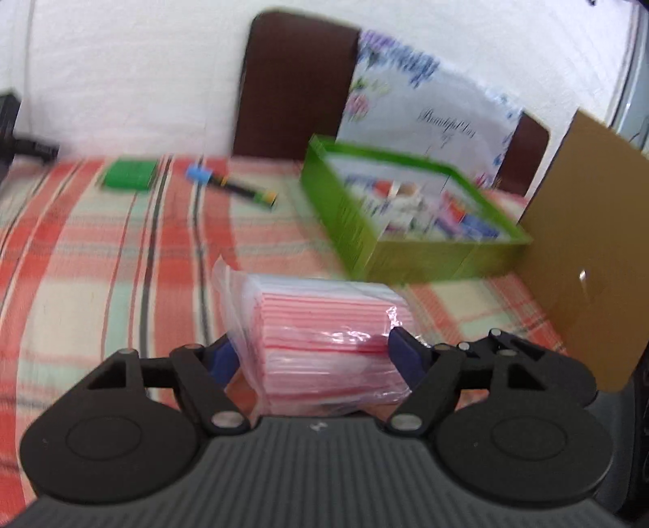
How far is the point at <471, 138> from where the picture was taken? 57.5 cm.
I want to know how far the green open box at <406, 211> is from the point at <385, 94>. 27.0 cm.
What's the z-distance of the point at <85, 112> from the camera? 32.2 cm.
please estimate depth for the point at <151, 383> 8.2 cm.
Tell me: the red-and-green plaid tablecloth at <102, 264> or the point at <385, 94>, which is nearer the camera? The red-and-green plaid tablecloth at <102, 264>.
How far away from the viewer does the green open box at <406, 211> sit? 32.3 cm.
